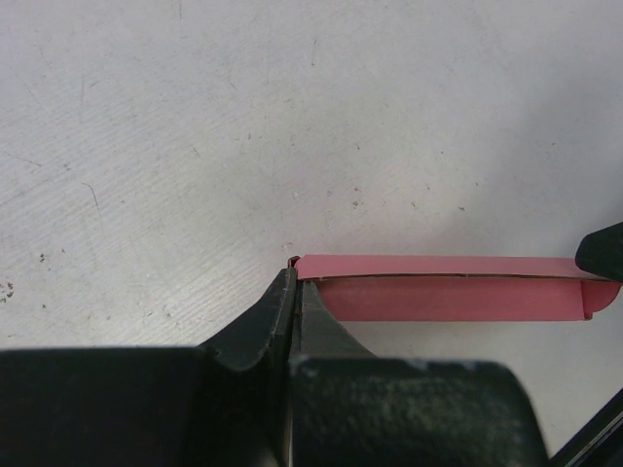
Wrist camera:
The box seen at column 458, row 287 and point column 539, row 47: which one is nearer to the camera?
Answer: the box seen at column 458, row 287
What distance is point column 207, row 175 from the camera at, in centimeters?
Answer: 24.1 cm
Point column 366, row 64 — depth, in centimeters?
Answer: 26.7 cm
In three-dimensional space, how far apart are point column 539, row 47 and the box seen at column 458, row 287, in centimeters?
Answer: 23.4 cm
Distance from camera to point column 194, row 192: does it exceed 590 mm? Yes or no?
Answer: no
